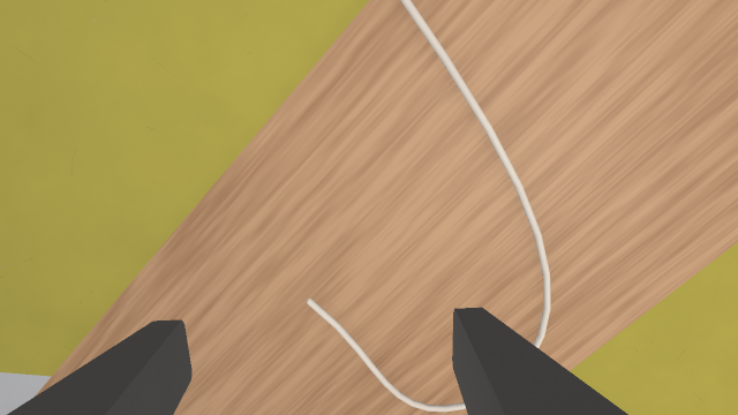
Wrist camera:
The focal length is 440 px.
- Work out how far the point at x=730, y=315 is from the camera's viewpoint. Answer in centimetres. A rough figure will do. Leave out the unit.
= 32
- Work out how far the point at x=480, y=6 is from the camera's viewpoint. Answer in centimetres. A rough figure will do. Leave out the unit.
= 25
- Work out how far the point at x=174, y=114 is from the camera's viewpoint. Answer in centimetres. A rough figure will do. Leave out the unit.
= 27
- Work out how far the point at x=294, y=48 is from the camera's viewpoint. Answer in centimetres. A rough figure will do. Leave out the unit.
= 26
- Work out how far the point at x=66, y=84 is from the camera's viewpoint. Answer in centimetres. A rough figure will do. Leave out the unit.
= 26
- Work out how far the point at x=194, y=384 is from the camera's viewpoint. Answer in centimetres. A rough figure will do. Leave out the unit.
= 33
